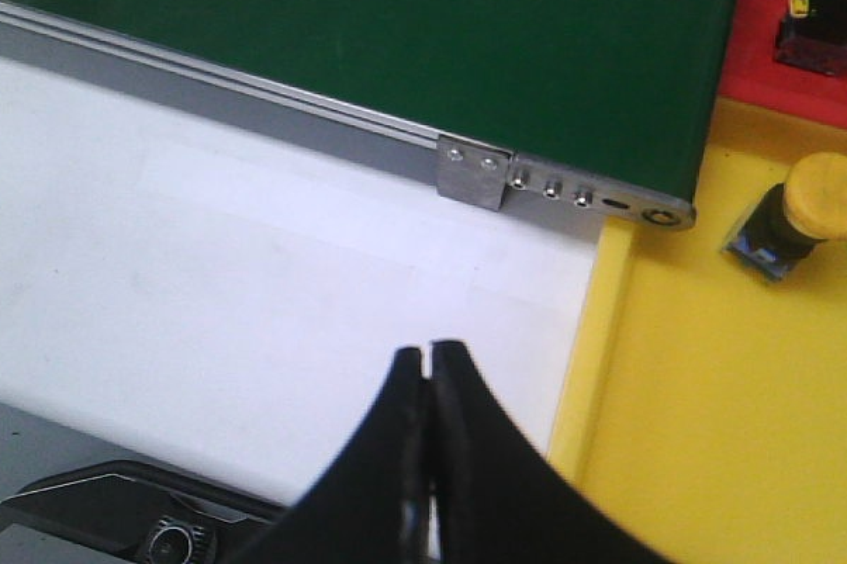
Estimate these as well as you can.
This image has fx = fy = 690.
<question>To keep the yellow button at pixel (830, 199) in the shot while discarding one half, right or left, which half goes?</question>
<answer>Left</answer>
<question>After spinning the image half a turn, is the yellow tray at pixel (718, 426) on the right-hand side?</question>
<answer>No</answer>
